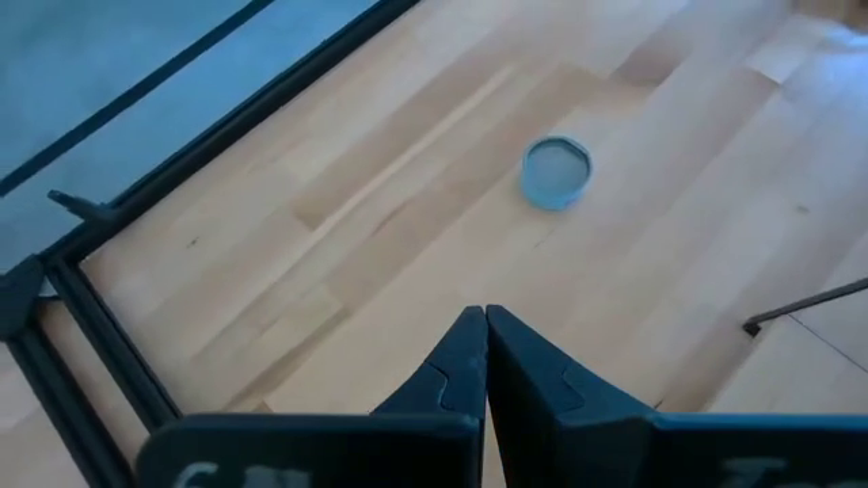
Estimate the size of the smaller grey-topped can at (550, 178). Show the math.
Actual size ≈ 7.3 cm
Opposite edges: (537, 206), (570, 139)
Size in the image = √((570 - 537)² + (206 - 139)²) = 75 px
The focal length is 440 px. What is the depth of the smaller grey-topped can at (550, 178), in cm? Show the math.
Distance from the camera = focal length × actual size / size in the image = 440 × 7.3 / 75 = 42.8 cm
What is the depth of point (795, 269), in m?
0.397
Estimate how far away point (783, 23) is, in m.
0.499
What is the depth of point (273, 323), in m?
0.407
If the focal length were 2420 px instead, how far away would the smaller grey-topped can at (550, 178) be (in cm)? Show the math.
Distance from the camera = focal length × actual size / size in the image = 2420 × 7.3 / 75 = 235.5 cm
